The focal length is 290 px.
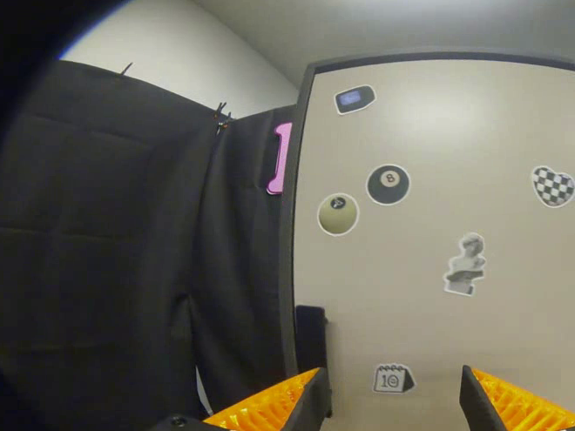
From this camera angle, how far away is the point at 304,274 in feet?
0.954

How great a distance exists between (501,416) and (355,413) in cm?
23.8

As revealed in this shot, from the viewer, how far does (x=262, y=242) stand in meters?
0.993

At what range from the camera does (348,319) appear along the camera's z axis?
0.256 metres

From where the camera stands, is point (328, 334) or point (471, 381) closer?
point (471, 381)

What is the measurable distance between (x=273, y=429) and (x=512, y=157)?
0.304m

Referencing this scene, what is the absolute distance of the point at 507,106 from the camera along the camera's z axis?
21.2 centimetres

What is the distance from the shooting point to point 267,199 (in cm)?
104.3

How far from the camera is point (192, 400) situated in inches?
34.75

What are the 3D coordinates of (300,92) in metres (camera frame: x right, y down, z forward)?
(0.002, -0.194, 0.360)

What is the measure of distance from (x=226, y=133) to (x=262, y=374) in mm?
1136

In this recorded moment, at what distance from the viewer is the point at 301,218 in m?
0.308

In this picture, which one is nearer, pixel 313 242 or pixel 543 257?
pixel 543 257

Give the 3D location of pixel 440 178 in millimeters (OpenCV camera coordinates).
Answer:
(143, -44, 237)

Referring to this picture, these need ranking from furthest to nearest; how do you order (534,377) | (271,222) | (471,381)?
1. (271,222)
2. (534,377)
3. (471,381)

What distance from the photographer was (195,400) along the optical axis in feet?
2.911

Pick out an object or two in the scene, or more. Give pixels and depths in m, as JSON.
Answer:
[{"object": "sticker-covered door", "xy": [463, 302], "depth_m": 0.200}, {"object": "handle", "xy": [310, 335], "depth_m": 0.239}]

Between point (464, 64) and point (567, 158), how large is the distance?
0.598 ft
